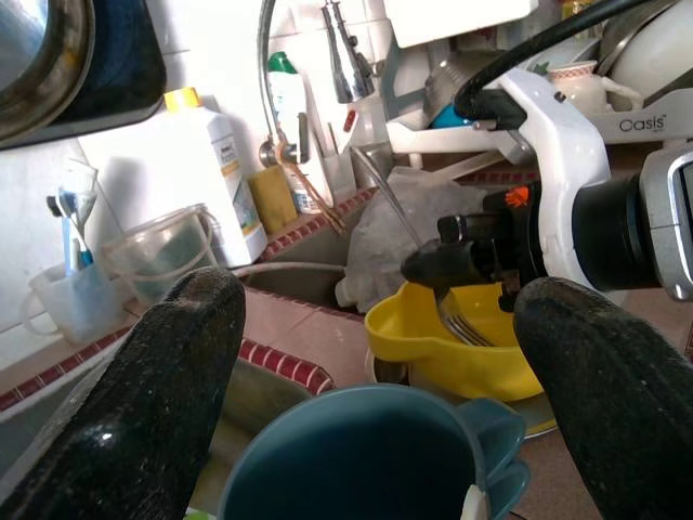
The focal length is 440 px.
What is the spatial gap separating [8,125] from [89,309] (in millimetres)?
192

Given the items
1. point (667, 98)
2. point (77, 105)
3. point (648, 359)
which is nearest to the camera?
point (648, 359)

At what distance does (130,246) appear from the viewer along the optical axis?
448 mm

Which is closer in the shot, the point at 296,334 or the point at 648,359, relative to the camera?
the point at 648,359

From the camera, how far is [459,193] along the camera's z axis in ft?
2.026

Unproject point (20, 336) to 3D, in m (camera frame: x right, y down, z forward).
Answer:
(-0.357, 0.084, 0.467)

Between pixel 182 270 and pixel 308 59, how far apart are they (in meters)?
0.436

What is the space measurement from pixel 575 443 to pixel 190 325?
0.233 ft

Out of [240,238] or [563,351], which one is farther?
[240,238]

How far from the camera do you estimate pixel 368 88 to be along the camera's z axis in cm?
54.6

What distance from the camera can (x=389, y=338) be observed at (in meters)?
0.236

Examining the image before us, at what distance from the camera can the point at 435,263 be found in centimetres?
22.9

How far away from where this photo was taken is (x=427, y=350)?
0.228 meters

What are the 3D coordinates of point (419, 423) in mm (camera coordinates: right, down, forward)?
(27, 64, 168)

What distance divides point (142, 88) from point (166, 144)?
66 millimetres

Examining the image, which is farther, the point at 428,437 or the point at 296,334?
the point at 296,334

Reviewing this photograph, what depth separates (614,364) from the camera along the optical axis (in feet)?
0.222

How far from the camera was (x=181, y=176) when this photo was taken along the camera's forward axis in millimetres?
526

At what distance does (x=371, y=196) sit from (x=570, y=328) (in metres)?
0.681

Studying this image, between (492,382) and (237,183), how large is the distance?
1.391 feet

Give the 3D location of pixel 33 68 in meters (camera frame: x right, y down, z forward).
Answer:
(-0.283, -0.170, 0.388)

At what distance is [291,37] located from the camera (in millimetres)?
693

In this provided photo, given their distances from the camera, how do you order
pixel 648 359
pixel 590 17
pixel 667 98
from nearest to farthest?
pixel 648 359 → pixel 590 17 → pixel 667 98
